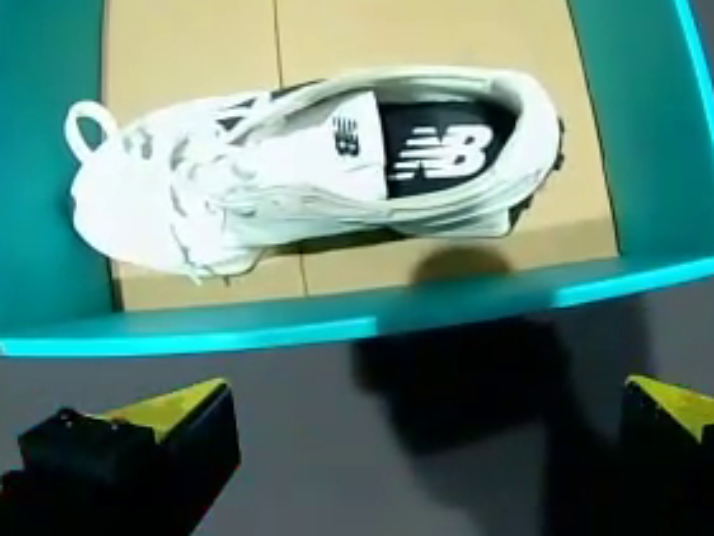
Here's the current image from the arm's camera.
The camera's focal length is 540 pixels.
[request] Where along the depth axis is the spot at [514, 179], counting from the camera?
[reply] 237 mm
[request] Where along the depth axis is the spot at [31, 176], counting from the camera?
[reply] 278 mm
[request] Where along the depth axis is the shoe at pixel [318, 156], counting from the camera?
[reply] 250 mm
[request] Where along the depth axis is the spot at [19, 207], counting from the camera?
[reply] 263 mm
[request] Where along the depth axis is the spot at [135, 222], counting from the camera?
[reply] 290 mm
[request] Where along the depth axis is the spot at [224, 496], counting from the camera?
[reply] 363 mm
